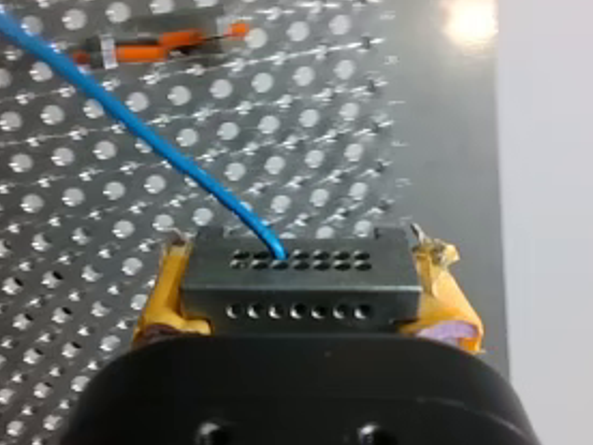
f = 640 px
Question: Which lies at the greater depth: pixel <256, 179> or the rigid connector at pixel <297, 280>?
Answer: pixel <256, 179>

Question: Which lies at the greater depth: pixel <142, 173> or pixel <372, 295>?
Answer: pixel <142, 173>

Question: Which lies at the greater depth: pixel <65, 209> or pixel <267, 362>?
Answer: pixel <65, 209>

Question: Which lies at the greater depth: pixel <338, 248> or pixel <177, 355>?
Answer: pixel <338, 248>

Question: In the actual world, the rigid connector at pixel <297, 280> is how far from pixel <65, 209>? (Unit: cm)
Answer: 24.5

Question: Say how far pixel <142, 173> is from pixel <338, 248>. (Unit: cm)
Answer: 23.1

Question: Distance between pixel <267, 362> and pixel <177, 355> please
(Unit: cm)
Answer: 1.2

